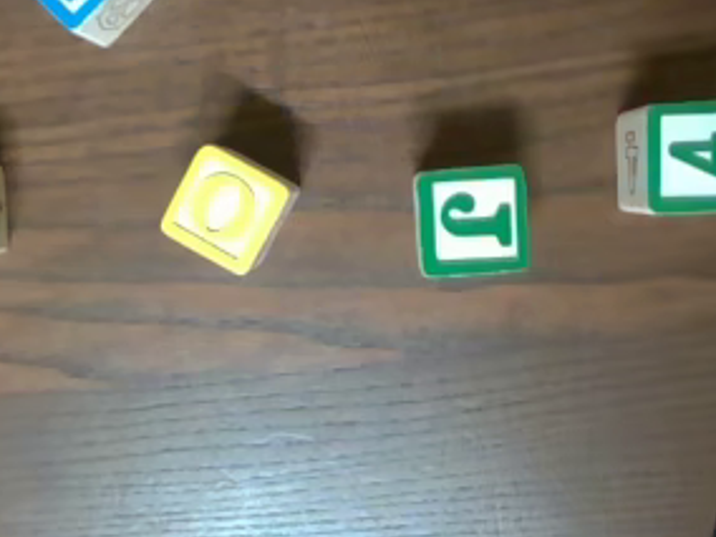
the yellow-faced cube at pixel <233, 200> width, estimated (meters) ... 0.031
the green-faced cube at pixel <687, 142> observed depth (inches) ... 8.7
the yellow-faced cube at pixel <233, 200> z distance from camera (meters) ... 0.239
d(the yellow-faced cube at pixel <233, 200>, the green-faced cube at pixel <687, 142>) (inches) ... 5.0
